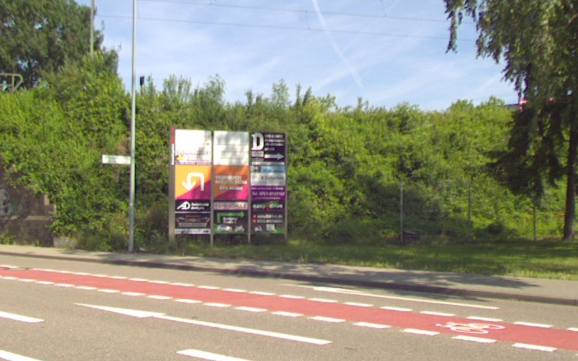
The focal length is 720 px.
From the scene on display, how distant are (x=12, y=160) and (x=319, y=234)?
13019 millimetres

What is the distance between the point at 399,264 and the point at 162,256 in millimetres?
7902

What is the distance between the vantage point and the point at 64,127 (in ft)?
101

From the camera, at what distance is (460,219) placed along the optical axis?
2979 cm

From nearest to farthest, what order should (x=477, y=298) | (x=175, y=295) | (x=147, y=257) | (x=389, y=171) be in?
(x=175, y=295)
(x=477, y=298)
(x=147, y=257)
(x=389, y=171)

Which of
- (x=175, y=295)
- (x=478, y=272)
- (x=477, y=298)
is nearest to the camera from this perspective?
(x=175, y=295)

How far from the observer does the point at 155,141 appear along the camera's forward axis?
30542mm

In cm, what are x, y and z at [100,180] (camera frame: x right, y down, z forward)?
(-738, -1, 2756)

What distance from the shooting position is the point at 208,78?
33744 mm

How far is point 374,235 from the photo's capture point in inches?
1028

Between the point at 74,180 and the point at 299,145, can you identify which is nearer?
the point at 74,180

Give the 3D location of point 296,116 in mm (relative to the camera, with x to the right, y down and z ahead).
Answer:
(348, -3022, 35381)

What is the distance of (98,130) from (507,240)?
1702 centimetres

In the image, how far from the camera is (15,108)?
31366 millimetres

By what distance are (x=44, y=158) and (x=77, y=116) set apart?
3.10m

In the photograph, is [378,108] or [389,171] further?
[378,108]

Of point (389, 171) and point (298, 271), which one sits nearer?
point (298, 271)

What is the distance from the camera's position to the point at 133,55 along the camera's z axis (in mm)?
23755

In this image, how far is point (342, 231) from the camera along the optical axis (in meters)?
25.2

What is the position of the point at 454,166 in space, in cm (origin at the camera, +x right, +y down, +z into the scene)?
(736, -61, 3294)

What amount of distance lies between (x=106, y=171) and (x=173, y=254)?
7490mm

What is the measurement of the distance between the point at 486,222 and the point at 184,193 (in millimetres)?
13466

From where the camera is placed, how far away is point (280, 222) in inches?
965
